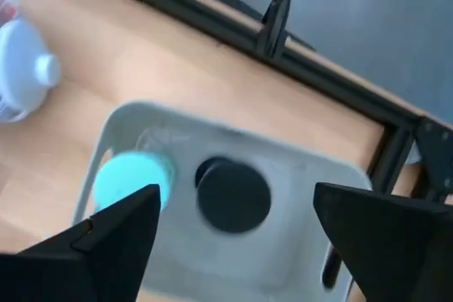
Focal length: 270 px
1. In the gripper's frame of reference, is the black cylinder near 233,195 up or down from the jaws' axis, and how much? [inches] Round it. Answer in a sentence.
Move the gripper 1 inch down.
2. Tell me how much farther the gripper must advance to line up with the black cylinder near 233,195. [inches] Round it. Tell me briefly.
Approximately 2 inches.
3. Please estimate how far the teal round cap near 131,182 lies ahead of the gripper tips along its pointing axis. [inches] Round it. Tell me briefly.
2 inches ahead.
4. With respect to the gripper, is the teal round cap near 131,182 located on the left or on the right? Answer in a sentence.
I'd say left.
